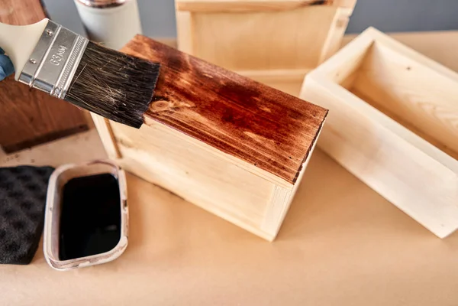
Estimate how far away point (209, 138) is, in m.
0.492
